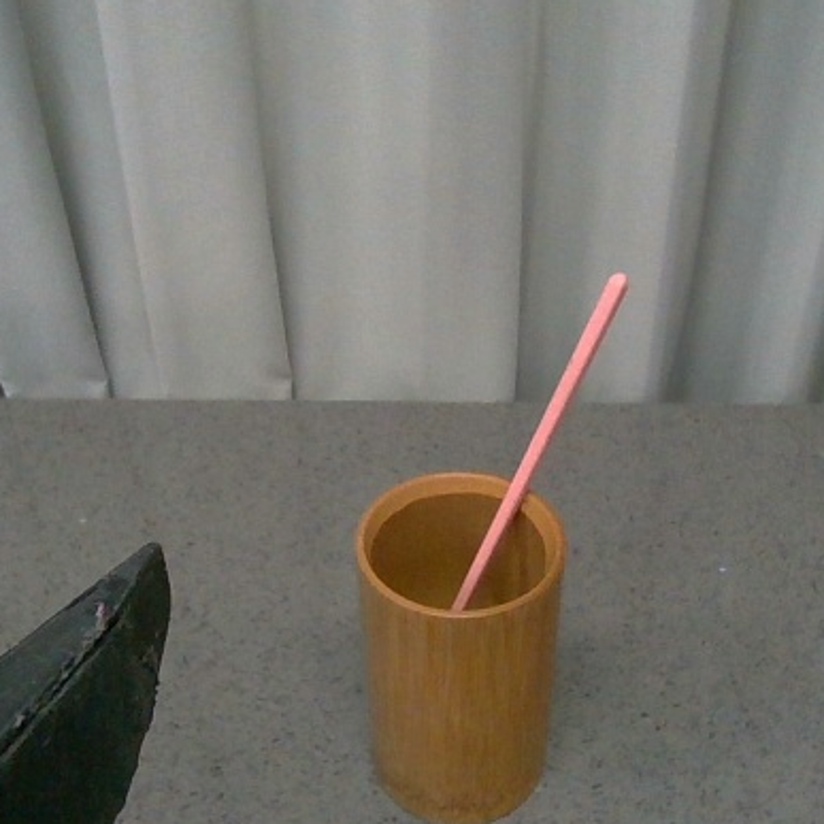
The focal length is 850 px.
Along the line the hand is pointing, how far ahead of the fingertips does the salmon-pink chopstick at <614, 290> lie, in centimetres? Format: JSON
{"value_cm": 21.8}
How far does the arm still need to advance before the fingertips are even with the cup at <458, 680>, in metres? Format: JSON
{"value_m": 0.136}
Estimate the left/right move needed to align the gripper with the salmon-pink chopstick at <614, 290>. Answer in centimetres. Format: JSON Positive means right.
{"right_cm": 6.1}
